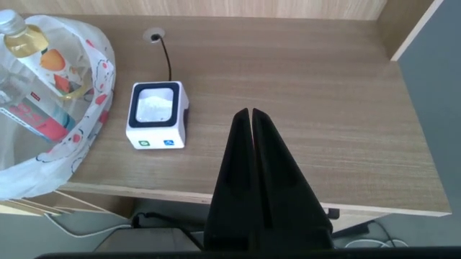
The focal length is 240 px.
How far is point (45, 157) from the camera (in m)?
0.36
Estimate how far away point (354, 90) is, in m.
0.49
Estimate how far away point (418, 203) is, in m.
0.38
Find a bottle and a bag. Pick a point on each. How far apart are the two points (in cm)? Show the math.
Bottle: at (29, 106), depth: about 33.6 cm
Bag: at (39, 166), depth: about 36.5 cm
Offset in the image plane: about 9.1 cm
Depth offset = 36.5 - 33.6 = 2.9 cm
Total distance = sqrt(offset in the image plane^2 + depth offset^2) = sqrt(9.1^2 + 2.9^2) = 9.6 cm
